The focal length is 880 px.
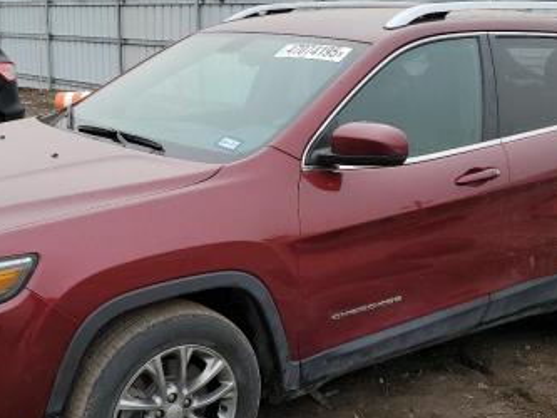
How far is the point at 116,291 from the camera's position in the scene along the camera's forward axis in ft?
9.05

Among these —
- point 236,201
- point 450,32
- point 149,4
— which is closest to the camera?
point 236,201

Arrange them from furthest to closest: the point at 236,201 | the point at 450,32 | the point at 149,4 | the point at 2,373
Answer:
the point at 149,4, the point at 450,32, the point at 236,201, the point at 2,373

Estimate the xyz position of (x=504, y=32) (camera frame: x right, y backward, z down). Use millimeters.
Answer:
(1028, -4141, -801)

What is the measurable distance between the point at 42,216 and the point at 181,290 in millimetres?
521

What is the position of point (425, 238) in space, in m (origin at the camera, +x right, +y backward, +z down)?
(0.60, -3.63, 0.12)

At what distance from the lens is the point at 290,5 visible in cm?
452

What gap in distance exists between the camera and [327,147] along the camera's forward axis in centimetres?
335

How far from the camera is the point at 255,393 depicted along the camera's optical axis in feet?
10.5

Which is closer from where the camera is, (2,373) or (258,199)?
(2,373)

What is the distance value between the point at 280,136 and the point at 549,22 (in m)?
1.80

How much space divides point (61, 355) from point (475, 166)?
2013 millimetres

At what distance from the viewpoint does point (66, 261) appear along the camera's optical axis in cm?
267

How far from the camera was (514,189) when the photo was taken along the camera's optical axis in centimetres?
398

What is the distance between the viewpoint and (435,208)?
3647 mm

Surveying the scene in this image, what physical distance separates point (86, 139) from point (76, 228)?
99 centimetres

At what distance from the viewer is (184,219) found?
9.67 ft

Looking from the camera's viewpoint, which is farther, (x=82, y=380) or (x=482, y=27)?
(x=482, y=27)

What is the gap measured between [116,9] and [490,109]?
569 inches

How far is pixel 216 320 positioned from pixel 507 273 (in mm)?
1626

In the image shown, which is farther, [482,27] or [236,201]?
[482,27]

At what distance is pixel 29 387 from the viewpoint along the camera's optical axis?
264 centimetres

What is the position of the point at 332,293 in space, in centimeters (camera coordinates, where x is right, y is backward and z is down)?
(20, -335, 32)
